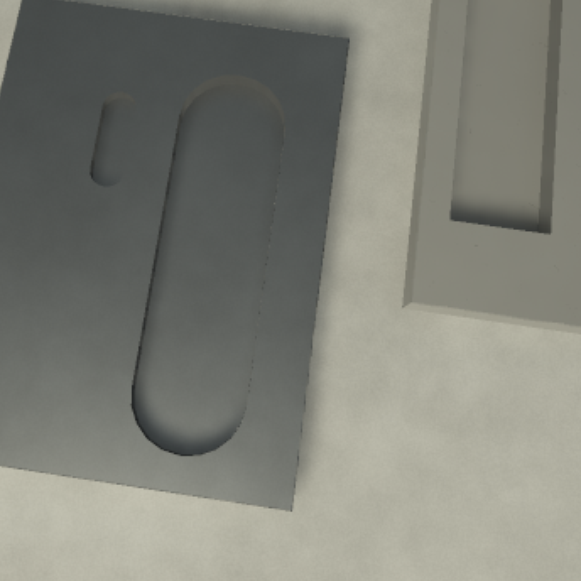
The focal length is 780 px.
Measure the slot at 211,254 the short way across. 4 cm.
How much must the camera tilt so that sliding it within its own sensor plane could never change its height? 10 degrees.
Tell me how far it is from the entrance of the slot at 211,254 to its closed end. 1 cm.
